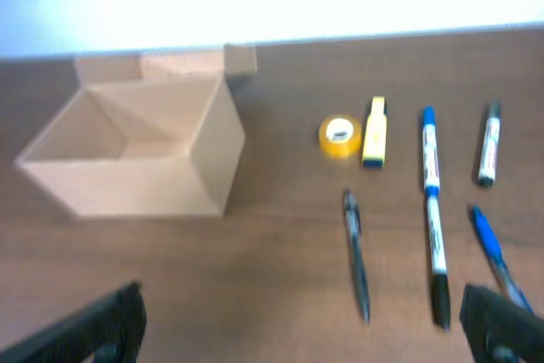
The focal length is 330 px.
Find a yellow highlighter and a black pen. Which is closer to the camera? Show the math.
Yellow highlighter: at (377, 119), depth ≈ 42.1 cm
Black pen: at (351, 207), depth ≈ 35.3 cm
Compare the depths: 35.3 < 42.1
Closer to the camera: black pen
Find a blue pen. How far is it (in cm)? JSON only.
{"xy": [483, 227], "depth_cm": 31.5}
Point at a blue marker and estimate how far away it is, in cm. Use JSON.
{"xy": [431, 164], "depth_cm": 36.4}
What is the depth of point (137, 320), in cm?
9.0
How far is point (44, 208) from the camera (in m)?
0.42
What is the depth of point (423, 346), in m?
0.27
